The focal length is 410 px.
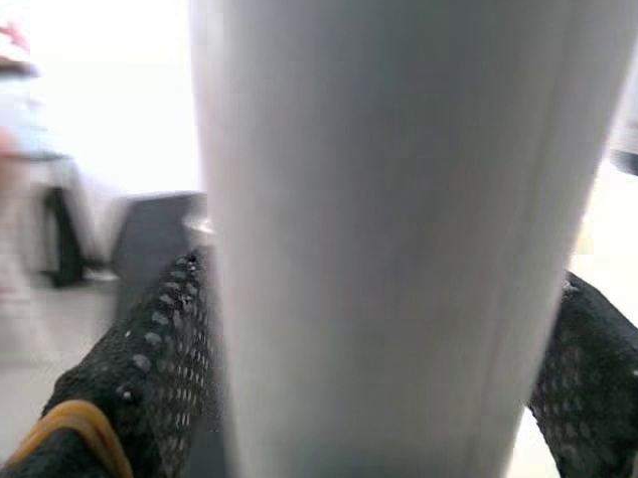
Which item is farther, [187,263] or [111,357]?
[187,263]

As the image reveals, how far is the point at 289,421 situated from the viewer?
0.063 meters

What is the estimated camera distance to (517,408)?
7.0 cm

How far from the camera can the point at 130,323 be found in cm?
6.2

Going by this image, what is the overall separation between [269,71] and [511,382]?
5.9 centimetres

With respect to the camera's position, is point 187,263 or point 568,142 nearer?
point 568,142

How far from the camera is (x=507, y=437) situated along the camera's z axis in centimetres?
7.2

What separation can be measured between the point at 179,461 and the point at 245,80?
5.8 centimetres

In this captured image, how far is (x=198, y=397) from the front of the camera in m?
0.069

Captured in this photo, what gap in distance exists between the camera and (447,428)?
61 millimetres

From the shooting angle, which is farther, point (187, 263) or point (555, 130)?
point (187, 263)

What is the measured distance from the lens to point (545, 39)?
47mm

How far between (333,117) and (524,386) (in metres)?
0.055

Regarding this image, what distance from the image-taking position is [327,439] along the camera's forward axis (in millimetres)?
61

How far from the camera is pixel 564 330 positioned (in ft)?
0.225

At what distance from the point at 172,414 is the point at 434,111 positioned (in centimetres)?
5.7

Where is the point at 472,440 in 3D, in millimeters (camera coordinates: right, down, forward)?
(24, 32, 65)

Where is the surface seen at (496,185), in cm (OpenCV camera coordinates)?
(2.3, -0.7, 5.3)

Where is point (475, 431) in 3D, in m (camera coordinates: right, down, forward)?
(0.025, 0.030, 0.065)
